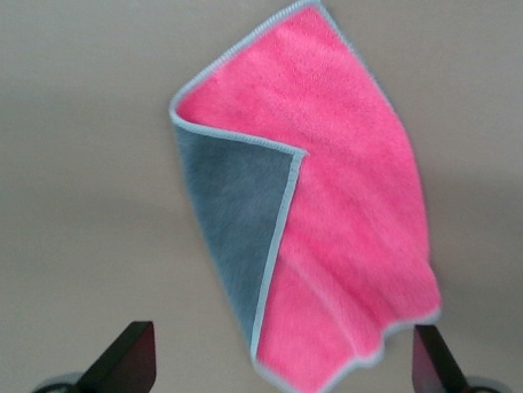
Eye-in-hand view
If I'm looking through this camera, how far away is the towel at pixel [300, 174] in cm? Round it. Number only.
31
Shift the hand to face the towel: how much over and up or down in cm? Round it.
right 0 / up 4
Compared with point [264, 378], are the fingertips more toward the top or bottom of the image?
top
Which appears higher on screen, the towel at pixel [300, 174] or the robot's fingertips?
the towel at pixel [300, 174]
